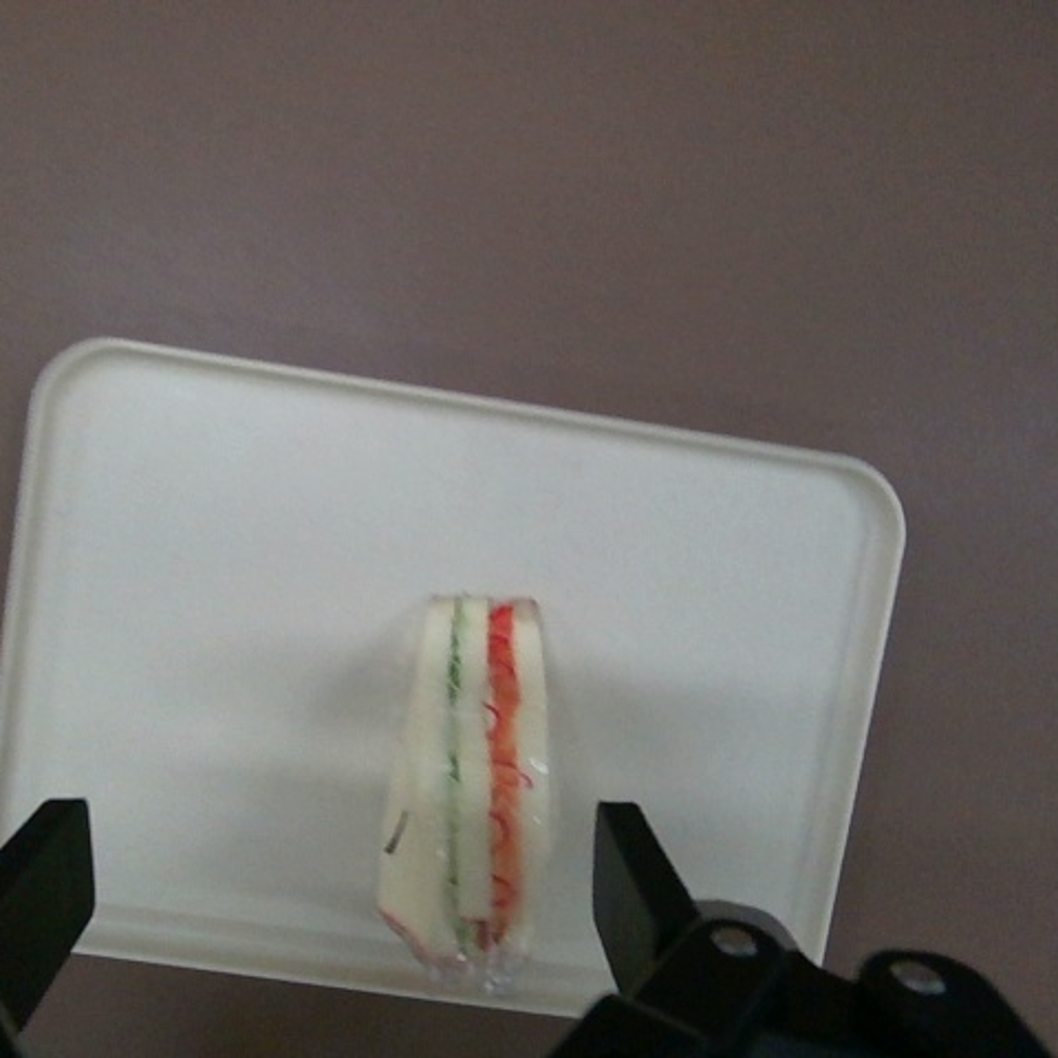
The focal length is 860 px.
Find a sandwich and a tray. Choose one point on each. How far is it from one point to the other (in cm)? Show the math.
Sandwich: at (466, 785), depth: about 32.8 cm
Tray: at (210, 554), depth: about 37.0 cm
Gap in the image plane: about 14.0 cm
Depth gap = 37.0 - 32.8 = 4.2 cm
Total distance = sqrt(gap in the image plane^2 + depth gap^2) = sqrt(14.0^2 + 4.2^2) = 14.6 cm
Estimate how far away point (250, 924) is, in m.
0.381
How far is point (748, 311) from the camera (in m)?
0.371
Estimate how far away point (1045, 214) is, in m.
0.372
